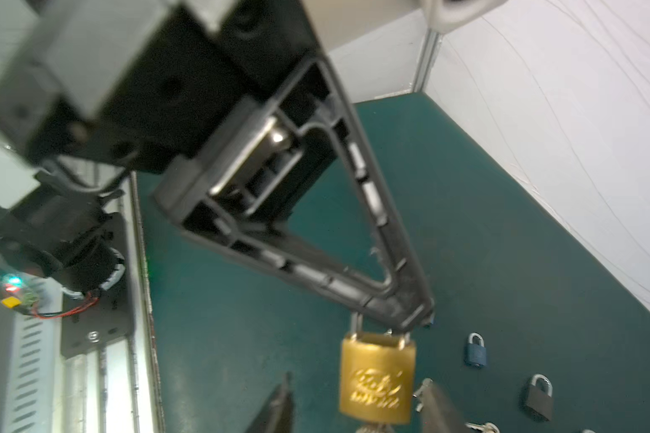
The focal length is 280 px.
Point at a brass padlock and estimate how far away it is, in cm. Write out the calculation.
Location: (377, 363)
Edges: (341, 366), (414, 372)
Apparent size = √((414 − 341)² + (372 − 366)²) = 73 px
Real size ≈ 2.5 cm
Depth = focal length × real size ÷ apparent size = 280 × 2.5 ÷ 73 = 9.6 cm
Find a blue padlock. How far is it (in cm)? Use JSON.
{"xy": [475, 348], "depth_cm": 39.7}
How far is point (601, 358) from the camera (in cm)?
42.8
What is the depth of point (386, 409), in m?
0.094
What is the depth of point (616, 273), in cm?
52.8
